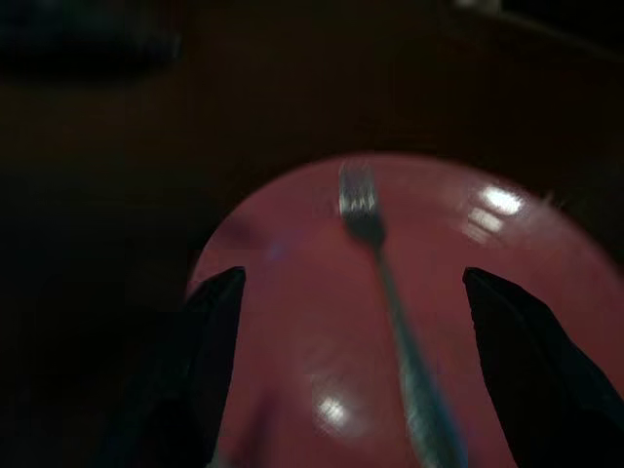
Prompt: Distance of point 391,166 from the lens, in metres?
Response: 0.235 m

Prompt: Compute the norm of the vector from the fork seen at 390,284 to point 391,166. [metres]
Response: 0.075 m

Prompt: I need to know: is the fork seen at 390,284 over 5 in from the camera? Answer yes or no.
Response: yes

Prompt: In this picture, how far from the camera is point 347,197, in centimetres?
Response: 22.7 cm

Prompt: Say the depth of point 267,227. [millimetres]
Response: 206 mm

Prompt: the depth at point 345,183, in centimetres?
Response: 22.9 cm

